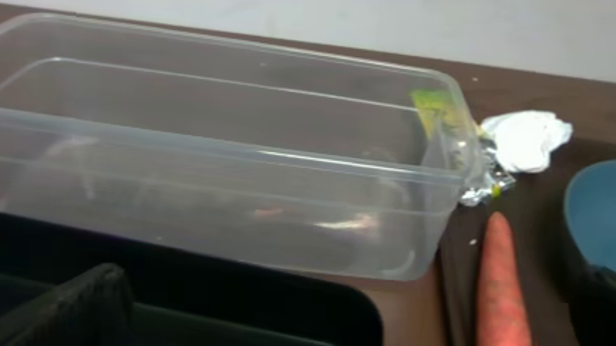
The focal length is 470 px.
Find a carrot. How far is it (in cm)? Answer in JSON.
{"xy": [503, 330], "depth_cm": 25.0}
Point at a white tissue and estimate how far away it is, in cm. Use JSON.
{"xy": [529, 132], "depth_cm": 44.2}
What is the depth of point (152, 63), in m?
0.352
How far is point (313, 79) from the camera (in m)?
0.354
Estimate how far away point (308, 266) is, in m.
0.294
